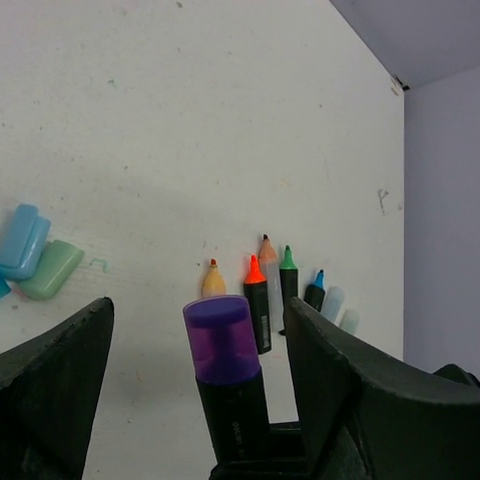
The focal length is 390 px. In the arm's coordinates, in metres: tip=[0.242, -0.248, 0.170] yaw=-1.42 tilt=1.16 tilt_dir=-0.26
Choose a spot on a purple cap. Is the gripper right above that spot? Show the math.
Purple cap: pixel (217, 320)
Going straight down, the gripper lands at: (202, 307)
Gap right in the picture ~ 0.004 m
Gap up in the picture ~ -0.006 m
Picture right, in the arm's axes = (cos(yaw), sin(yaw)) = (cos(-1.42), sin(-1.42)) = (0.150, -0.989)
Picture up, in the arm's axes = (-sin(yaw), cos(yaw)) = (0.989, 0.150)
Move = gap right * picture right + gap up * picture up = 0.004 * (0.150, -0.989) + (-0.006) * (0.989, 0.150) = (-0.005, -0.005) m
New position = tip + move = (0.242, -0.248) + (-0.005, -0.005) = (0.237, -0.253) m
Distance to move = sqrt((-0.005)**2 + (-0.005)**2) = 0.007 m
Lined up (within 0.02 m)? 0.007 < 0.02, so yes
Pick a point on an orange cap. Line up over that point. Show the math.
Orange cap: pixel (254, 277)
Going straight down, the gripper lands at: (202, 307)
Gap right in the picture ~ 0.192 m
Gap up in the picture ~ 0.028 m
Picture right, in the arm's axes = (cos(yaw), sin(yaw)) = (cos(-1.42), sin(-1.42)) = (0.150, -0.989)
Picture up, in the arm's axes = (-sin(yaw), cos(yaw)) = (0.989, 0.150)
Move = gap right * picture right + gap up * picture up = 0.192 * (0.150, -0.989) + 0.028 * (0.989, 0.150) = (0.056, -0.186) m
New position = tip + move = (0.242, -0.248) + (0.056, -0.186) = (0.298, -0.434) m
Distance to move = sqrt(0.056**2 + (-0.186)**2) = 0.194 m
Lined up already (within 0.02 m)? 0.194 >= 0.02, so no
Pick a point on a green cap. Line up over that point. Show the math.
Green cap: pixel (287, 264)
Going straight down, the gripper lands at: (202, 307)
Gap right in the picture ~ 0.248 m
Gap up in the picture ~ 0.046 m
Picture right, in the arm's axes = (cos(yaw), sin(yaw)) = (cos(-1.42), sin(-1.42)) = (0.150, -0.989)
Picture up, in the arm's axes = (-sin(yaw), cos(yaw)) = (0.989, 0.150)
Move = gap right * picture right + gap up * picture up = 0.248 * (0.150, -0.989) + 0.046 * (0.989, 0.150) = (0.083, -0.238) m
New position = tip + move = (0.242, -0.248) + (0.083, -0.238) = (0.325, -0.486) m
Distance to move = sqrt(0.083**2 + (-0.238)**2) = 0.252 m
Lined up already (within 0.02 m)? 0.252 >= 0.02, so no
